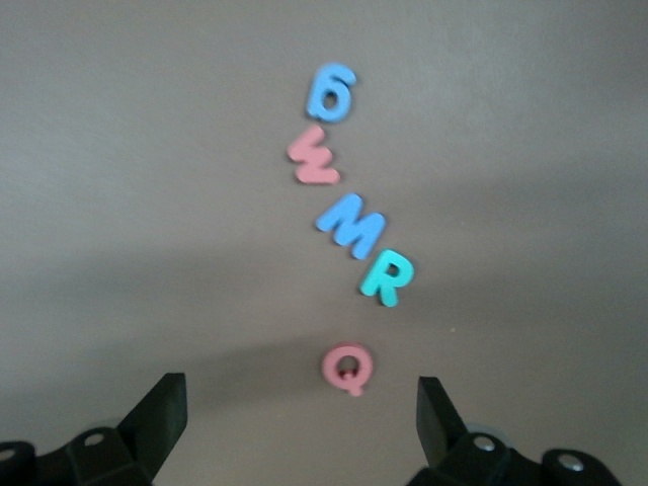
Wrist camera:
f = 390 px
### Depth-wise, which is further back, the spot at 421,369 or the spot at 83,145?
The spot at 421,369.

### Range to the spot at 291,210?
25.2 cm.

### Estimate the distance between the camera and the spot at 547,212.
25.8 cm.

### Distance of the spot at 347,269 from camera < 50 cm? Return a boolean.
True

